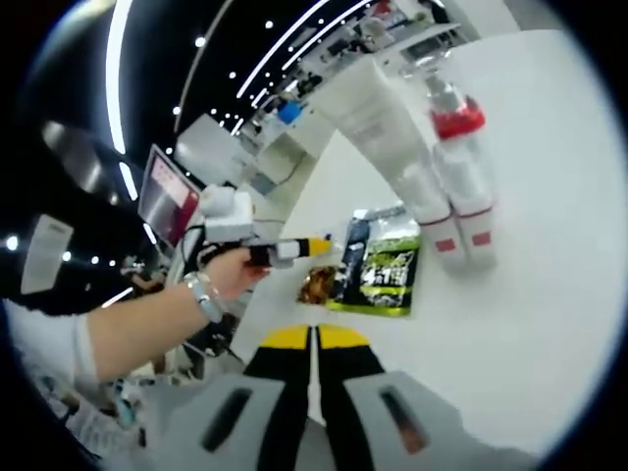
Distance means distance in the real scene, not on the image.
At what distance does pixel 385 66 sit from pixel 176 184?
2.185 m

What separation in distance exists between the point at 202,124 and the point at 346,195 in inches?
179.67

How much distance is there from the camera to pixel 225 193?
23.4cm

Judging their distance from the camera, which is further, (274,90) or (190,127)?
(274,90)

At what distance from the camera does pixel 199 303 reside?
22.0 cm

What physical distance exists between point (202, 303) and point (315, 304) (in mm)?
155

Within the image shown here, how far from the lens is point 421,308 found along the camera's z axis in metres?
0.169

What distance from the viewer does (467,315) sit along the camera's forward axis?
0.130 meters

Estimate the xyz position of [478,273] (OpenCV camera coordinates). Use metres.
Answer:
(0.148, 0.036, 0.141)

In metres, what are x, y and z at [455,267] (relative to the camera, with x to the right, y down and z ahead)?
(0.129, 0.030, 0.155)

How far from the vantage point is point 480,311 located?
0.122m

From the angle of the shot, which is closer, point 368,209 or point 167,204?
point 368,209

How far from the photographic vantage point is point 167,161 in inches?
16.50

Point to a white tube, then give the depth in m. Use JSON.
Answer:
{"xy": [388, 137], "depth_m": 0.123}

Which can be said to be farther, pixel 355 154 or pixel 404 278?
pixel 355 154

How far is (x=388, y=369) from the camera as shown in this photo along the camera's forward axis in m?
0.154

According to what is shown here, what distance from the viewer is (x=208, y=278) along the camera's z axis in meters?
0.236

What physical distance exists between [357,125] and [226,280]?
231 mm
